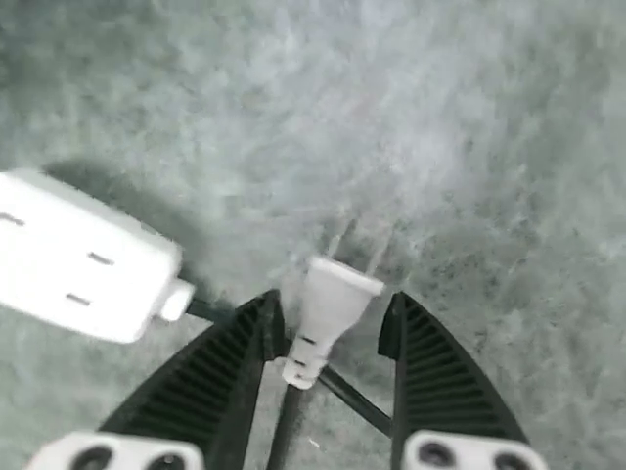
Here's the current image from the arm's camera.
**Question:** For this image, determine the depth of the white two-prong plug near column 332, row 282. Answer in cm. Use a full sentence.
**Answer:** Along the camera's viewing axis, the white two-prong plug near column 332, row 282 is 12.6 cm out.

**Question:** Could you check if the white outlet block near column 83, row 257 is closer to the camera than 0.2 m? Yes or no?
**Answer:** Yes.

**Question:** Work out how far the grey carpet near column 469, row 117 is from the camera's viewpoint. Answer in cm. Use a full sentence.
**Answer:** Seen from the camera, the grey carpet near column 469, row 117 lies at a depth of 13.7 cm.

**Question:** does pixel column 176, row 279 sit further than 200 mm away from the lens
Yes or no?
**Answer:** No.

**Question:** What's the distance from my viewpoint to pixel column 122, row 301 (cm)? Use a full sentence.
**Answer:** Pixel column 122, row 301 is at a depth of 11.7 cm.

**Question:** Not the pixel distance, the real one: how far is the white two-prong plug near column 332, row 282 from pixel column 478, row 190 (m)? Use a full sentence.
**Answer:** The Euclidean distance from the white two-prong plug near column 332, row 282 to pixel column 478, row 190 measures 0.056 m.

